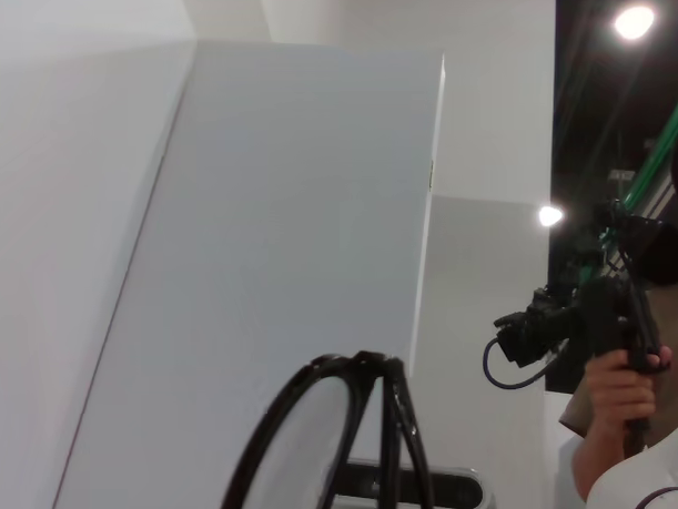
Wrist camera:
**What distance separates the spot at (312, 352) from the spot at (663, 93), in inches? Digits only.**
147.3

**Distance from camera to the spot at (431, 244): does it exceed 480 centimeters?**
no

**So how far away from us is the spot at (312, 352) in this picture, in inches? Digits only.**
31.6

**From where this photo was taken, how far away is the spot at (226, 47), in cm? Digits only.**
102.8

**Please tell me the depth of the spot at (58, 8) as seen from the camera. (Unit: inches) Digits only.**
26.7

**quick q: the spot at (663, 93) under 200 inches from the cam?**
yes

